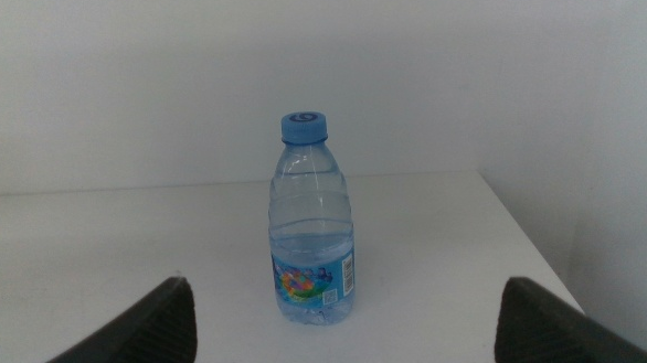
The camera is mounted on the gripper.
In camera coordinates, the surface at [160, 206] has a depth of 61 centimeters.
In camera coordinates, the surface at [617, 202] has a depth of 59 centimeters.
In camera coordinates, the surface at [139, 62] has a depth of 60 centimeters.
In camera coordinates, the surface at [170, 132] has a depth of 64 centimeters.
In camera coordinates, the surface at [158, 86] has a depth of 61 centimeters.
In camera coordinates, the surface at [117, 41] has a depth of 59 centimeters.
